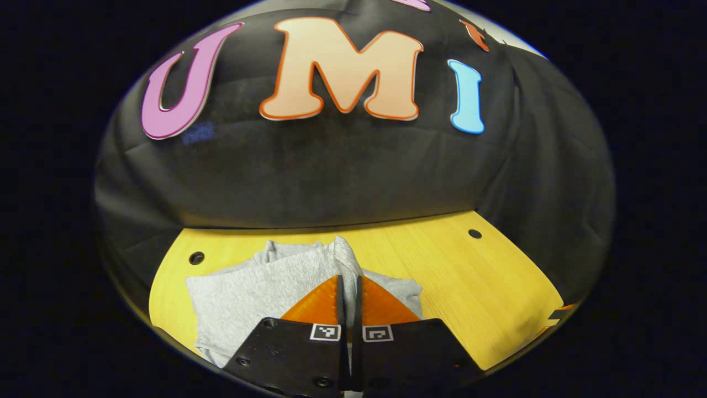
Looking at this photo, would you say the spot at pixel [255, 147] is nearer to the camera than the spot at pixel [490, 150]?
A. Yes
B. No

A

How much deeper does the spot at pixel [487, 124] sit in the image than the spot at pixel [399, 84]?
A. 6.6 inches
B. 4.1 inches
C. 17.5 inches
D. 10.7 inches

B

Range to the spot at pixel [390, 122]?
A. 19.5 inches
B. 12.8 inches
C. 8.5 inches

B

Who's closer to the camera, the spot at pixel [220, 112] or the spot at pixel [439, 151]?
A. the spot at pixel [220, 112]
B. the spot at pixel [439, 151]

A

